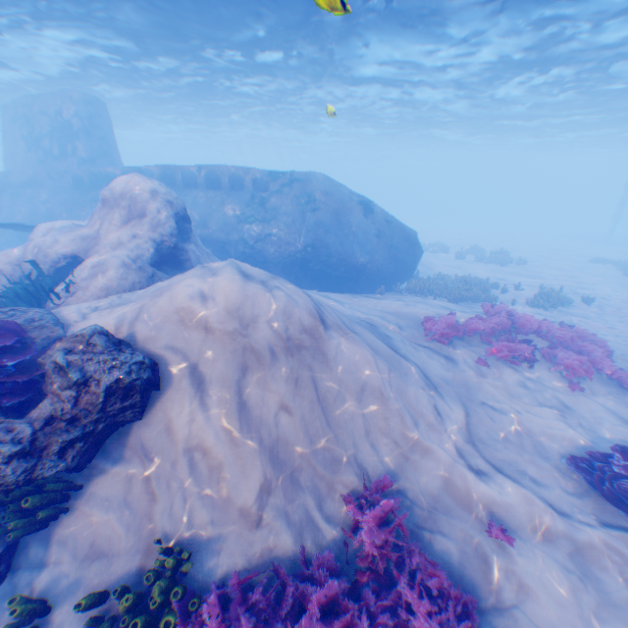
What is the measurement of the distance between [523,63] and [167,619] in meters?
27.0

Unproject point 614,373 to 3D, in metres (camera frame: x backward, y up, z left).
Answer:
(-9.69, -1.83, -9.28)

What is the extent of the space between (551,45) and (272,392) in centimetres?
2209

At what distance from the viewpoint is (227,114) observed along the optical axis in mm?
33156

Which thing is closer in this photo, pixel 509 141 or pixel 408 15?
pixel 408 15

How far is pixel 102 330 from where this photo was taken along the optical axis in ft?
17.6

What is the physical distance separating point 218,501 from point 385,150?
218 ft

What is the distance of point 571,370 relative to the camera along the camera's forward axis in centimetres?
946

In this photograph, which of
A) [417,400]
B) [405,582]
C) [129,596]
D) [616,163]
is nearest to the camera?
[129,596]

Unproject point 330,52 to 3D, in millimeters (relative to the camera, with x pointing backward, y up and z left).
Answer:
(-17344, 14444, -894)

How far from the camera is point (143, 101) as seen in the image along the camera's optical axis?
28938mm

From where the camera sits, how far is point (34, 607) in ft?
13.4

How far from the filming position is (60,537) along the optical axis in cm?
487

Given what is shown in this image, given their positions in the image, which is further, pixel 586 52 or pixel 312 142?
pixel 312 142

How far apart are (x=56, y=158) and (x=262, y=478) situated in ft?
86.2

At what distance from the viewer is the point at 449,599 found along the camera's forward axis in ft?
14.6

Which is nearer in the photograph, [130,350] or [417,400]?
[130,350]

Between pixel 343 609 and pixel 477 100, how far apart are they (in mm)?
32896

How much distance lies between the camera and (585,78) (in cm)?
2020

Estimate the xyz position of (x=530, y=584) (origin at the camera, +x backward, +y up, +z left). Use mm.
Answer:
(-4910, -4227, -3383)

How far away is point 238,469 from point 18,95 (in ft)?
133

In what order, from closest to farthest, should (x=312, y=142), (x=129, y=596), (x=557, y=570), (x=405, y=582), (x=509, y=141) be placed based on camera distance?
(x=129, y=596)
(x=405, y=582)
(x=557, y=570)
(x=509, y=141)
(x=312, y=142)

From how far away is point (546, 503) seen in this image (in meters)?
6.14
